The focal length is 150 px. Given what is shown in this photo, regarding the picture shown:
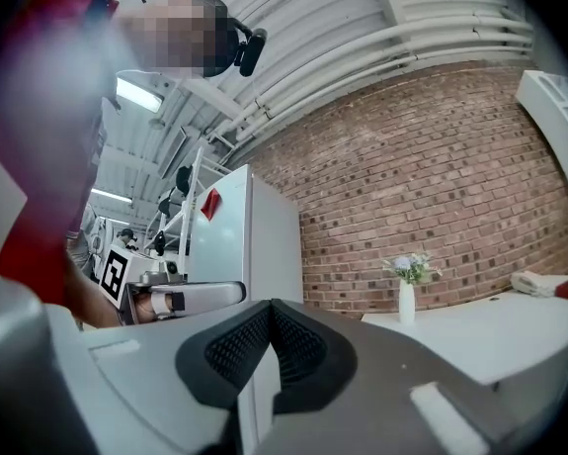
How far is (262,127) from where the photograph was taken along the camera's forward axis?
1.46m

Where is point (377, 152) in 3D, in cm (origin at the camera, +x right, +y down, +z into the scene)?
(66.2, -51.8, 90.7)

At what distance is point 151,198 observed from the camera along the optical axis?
3.44 m

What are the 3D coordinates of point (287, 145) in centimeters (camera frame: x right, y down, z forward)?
(5.0, -84.2, 144.3)

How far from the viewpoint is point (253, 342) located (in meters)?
0.08

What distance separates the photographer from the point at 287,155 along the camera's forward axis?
4.632 feet

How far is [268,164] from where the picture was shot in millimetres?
1562

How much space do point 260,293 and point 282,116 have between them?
5.243 feet

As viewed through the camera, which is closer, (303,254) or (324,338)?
(324,338)

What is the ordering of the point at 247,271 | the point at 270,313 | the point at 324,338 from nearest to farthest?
the point at 324,338, the point at 270,313, the point at 247,271

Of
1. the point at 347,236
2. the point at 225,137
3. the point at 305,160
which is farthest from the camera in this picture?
the point at 225,137

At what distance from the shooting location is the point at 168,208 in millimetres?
1407

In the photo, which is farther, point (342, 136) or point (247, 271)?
point (342, 136)

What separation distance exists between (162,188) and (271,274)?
13.363ft

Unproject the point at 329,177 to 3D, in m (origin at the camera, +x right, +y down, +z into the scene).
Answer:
(0.349, -0.379, 1.098)

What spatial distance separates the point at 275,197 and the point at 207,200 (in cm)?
38.2

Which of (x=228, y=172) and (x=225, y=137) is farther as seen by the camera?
(x=225, y=137)

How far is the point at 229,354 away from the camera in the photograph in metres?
0.06

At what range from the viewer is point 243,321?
73mm

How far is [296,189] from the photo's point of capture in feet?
4.12

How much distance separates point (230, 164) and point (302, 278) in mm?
1934

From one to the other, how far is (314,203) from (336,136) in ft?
2.00

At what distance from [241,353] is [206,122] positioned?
2.50m
